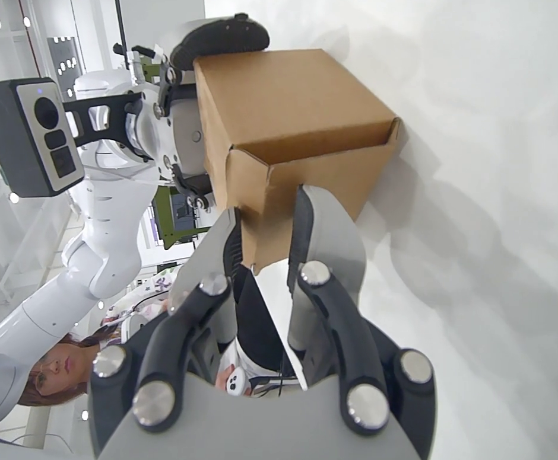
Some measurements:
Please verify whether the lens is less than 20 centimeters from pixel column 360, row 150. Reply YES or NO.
YES

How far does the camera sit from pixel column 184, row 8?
118.6 centimeters

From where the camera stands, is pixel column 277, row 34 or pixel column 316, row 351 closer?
pixel column 316, row 351

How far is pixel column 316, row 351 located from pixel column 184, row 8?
160.0 centimeters

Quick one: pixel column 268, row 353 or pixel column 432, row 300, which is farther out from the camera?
pixel column 268, row 353

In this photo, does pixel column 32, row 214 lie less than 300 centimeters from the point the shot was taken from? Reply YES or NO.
NO

